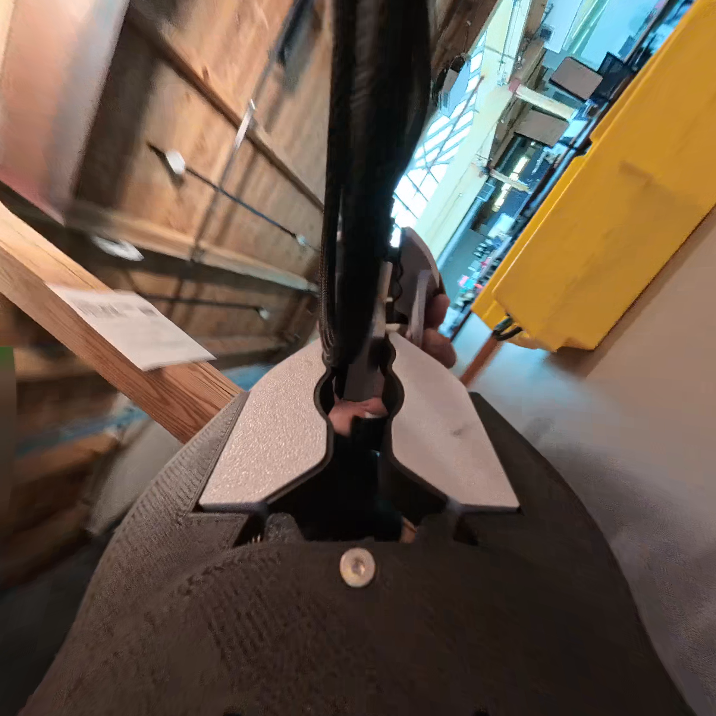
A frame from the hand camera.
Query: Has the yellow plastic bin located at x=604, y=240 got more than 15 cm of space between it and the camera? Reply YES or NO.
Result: YES
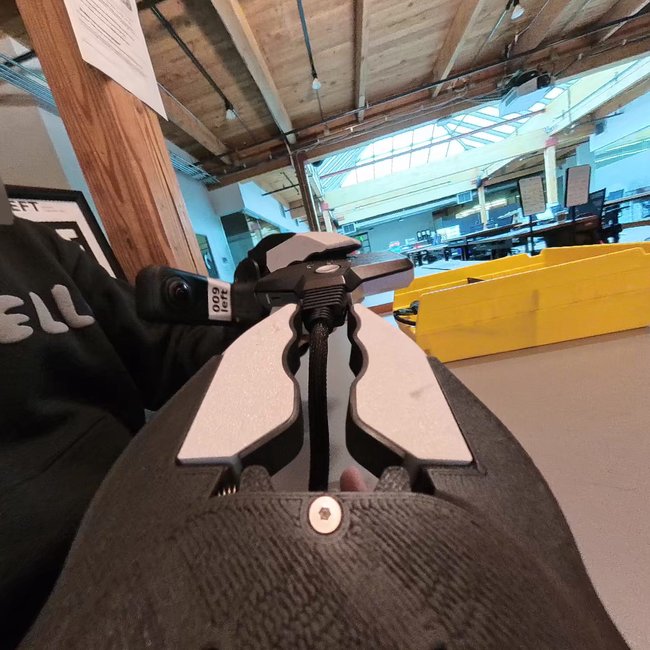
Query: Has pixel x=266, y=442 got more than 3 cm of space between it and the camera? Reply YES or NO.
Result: YES
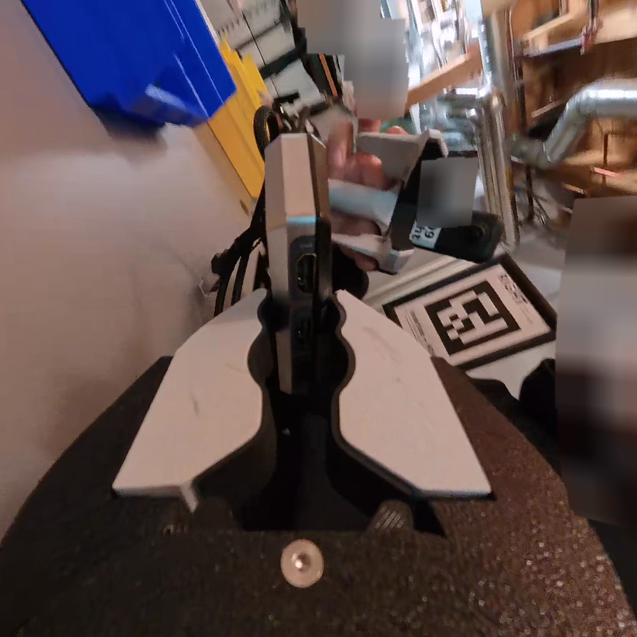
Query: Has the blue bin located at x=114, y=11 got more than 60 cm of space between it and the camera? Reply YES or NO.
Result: NO
